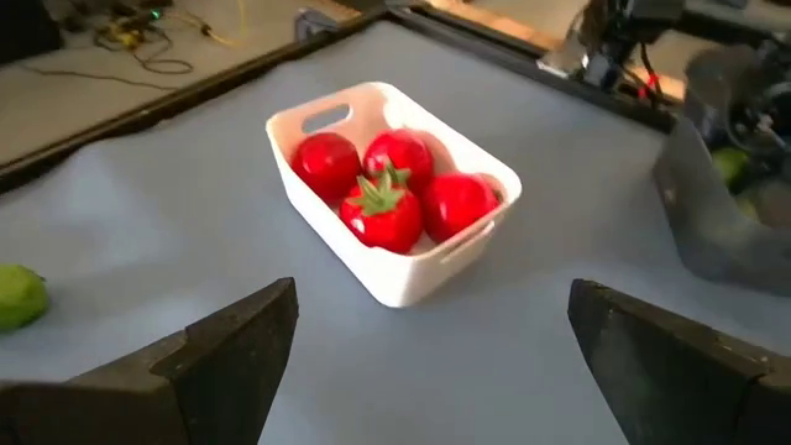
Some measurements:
From the camera's view, which side of the gripper, right or left, is the same side the light-green lime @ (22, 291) is on?
Left.
Which appears later when sweeping across the photo from left to right, the red tomato @ (325, 161) or the light-green lime?
The red tomato.
